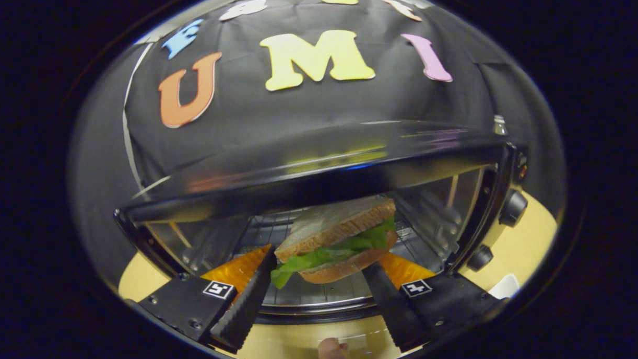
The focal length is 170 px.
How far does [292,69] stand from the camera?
1.300ft

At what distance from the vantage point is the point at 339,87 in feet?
1.437

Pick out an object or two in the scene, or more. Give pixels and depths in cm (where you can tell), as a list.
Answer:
- electric oven [314,163]
- wire rack [314,291]
- sandwich [337,239]: 9.3 cm

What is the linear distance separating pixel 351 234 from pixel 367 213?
0.056 ft

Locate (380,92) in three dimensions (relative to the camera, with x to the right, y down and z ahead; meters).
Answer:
(0.206, -0.326, 0.457)

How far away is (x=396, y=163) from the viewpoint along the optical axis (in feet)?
0.215

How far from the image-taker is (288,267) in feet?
0.329

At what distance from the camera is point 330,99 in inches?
17.68

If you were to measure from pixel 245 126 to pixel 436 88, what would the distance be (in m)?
0.697

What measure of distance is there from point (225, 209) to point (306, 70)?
507 millimetres

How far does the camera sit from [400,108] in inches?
18.81

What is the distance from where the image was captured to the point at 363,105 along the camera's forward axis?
470 mm

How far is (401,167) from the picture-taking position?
6.7 centimetres

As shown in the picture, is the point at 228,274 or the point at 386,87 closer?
the point at 228,274

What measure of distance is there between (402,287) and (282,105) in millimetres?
504

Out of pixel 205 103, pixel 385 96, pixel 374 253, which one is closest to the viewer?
pixel 374 253

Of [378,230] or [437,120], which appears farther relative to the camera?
[437,120]

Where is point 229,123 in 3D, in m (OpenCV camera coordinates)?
(-0.267, -0.192, 0.424)
